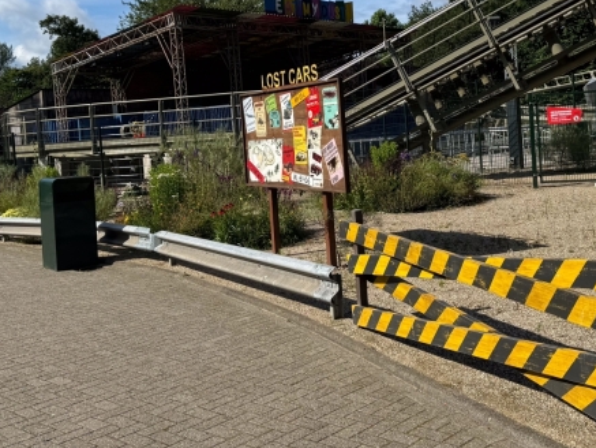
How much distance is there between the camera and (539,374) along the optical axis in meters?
5.14

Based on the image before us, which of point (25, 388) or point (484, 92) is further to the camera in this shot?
point (484, 92)

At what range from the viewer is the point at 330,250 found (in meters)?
8.70

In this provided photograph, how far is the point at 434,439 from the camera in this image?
16.1ft

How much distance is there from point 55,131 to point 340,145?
1853cm

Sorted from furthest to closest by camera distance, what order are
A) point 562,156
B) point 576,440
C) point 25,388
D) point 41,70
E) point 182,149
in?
1. point 41,70
2. point 562,156
3. point 182,149
4. point 25,388
5. point 576,440

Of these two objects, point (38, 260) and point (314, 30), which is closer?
point (38, 260)

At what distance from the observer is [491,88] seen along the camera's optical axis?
657 inches

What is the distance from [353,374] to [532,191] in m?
12.6

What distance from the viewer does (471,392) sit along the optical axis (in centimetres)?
569

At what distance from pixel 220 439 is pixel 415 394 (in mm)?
1416

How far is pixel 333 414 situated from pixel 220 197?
7.86 meters

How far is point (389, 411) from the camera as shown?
539 cm

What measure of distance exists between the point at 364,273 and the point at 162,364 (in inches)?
72.7

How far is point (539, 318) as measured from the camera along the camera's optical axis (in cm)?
744

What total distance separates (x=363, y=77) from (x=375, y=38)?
511 cm

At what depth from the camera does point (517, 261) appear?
531cm

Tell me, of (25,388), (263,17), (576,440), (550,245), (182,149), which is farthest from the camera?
(263,17)

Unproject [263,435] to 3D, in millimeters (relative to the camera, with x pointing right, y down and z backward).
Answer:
(-195, 1241, -5087)

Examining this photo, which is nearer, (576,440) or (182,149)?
(576,440)

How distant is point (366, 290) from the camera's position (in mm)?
7527

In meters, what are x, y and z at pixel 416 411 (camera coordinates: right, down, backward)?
(0.76, 1.19, -5.37)

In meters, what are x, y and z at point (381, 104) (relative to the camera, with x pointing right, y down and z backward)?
(1.79, -2.57, -17.74)
